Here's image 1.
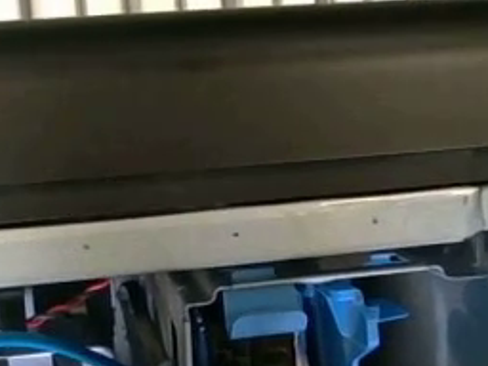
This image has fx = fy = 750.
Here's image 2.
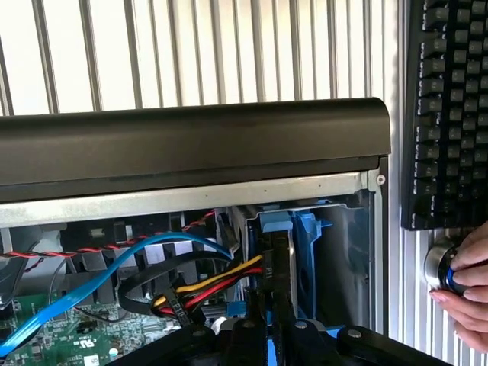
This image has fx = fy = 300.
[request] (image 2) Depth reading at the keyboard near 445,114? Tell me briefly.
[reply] Roughly 0.309 metres from the viewpoint.
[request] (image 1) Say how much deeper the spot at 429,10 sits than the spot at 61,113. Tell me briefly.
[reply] by 0.020 metres
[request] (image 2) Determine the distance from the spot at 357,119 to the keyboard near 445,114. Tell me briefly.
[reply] They're about 0.226 metres apart.
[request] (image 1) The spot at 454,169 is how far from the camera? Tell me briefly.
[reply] 0.151 metres from the camera.
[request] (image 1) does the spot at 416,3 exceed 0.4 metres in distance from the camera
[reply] No
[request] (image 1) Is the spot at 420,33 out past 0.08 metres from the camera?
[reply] Yes
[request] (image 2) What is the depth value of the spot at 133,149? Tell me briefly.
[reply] It's roughly 0.133 metres from the lens.
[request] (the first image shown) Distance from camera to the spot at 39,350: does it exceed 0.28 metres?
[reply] No
